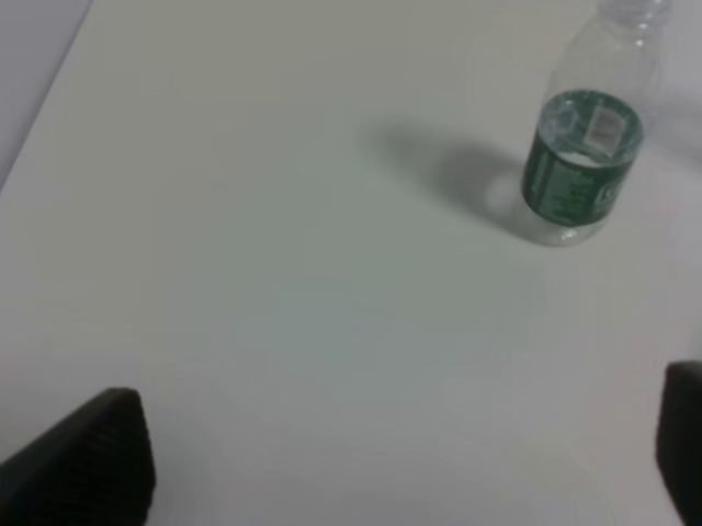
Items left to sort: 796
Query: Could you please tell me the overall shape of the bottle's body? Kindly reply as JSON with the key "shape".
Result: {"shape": "cylindrical"}
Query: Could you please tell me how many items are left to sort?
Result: There are 796 items left to sort.
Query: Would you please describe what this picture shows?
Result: A clear bottle with a green label stands on a pale surface, with dark gripper fingers visible at the lower corners.
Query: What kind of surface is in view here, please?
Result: A plain, pale, smooth surface
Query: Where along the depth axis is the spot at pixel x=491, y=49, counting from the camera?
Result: 54.6 centimeters.
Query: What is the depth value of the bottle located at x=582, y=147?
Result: 36.1 centimeters.
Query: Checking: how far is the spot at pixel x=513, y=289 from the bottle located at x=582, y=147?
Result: 9.0 centimeters.
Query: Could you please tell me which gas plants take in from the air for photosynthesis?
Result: Plants take in carbon dioxide for photosynthesis.
